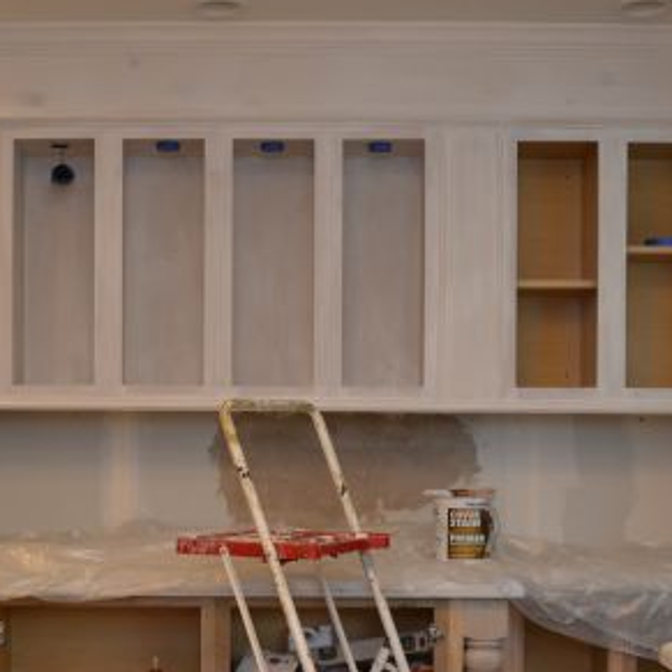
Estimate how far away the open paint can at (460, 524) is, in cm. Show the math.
Edges: (460, 488), (460, 560)
Actual span ≈ 19.8 cm
Span in the image = 560 − 488 = 72 px
Focal length ≈ 1230 px
Depth = focal length × actual span ÷ span in the image = 1230 × 19.8 ÷ 72 = 338.2 cm
